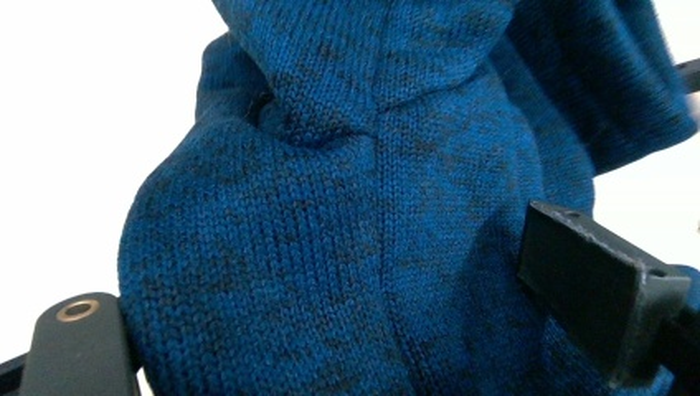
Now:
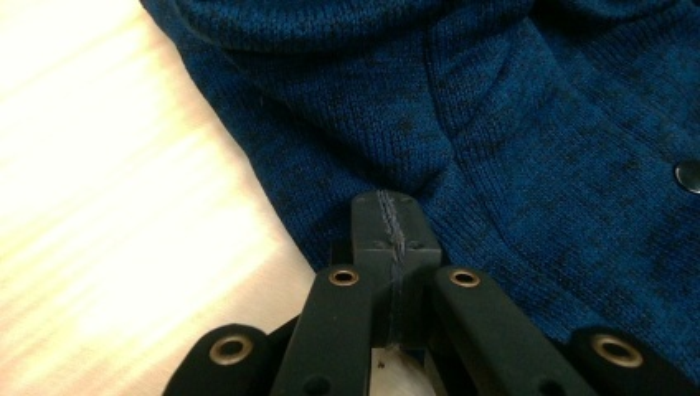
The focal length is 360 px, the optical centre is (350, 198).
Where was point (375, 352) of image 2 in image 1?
out of view
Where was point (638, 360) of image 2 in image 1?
on the gripper
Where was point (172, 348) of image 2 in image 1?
out of view
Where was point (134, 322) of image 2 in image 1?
out of view
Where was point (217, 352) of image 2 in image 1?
on the gripper
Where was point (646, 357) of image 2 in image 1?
on the gripper
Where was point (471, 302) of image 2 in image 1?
on the gripper
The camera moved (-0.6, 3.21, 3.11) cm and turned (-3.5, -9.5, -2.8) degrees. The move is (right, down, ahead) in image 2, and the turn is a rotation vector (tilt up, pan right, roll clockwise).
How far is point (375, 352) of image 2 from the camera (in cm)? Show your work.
Same point in image 1: out of view, so can't triangulate
Depth by eye ~ 8.8 cm
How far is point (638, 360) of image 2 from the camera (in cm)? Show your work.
Same point in image 1: it moves with the camera, so can't triangulate
Depth by eye ~ 5.5 cm
